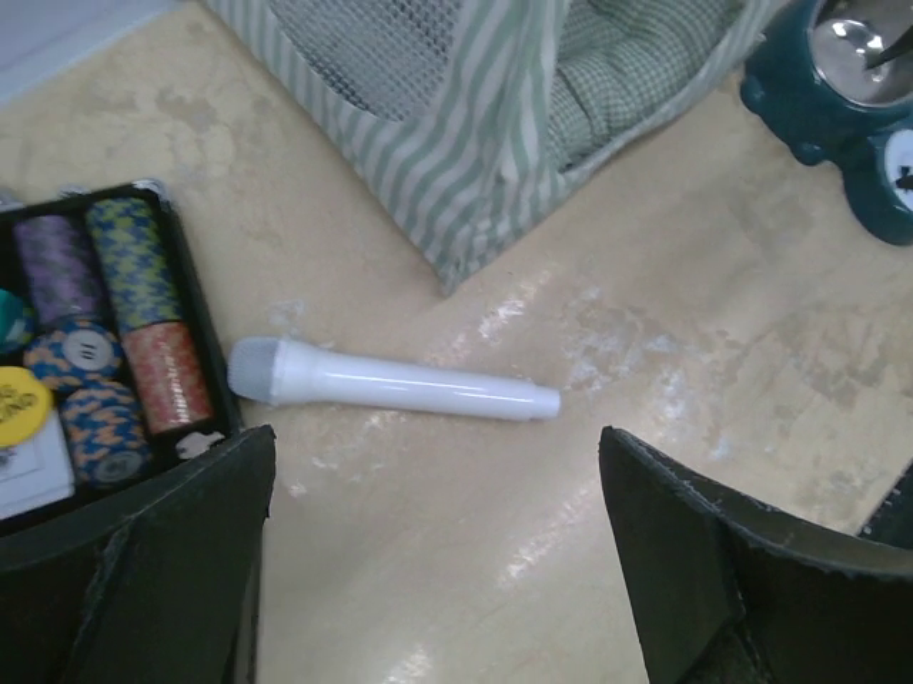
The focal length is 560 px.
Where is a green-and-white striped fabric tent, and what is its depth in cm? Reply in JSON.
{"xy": [474, 110], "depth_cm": 29.9}
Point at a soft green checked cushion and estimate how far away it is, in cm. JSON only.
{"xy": [629, 53], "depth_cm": 44.9}
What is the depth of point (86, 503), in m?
0.340
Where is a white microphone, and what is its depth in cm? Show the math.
Pixel: (274, 371)
Opposite edges: (228, 368), (548, 388)
Apparent size = √((548 - 228)² + (388 - 368)²) = 321 px
Physical size ≈ 22.4 cm
Depth = focal length · physical size / apparent size = 560 · 22.4 / 321 = 39.1 cm
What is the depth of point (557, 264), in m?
0.461
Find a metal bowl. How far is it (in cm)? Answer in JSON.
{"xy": [848, 32], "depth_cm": 53.2}
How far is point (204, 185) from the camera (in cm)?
41.6
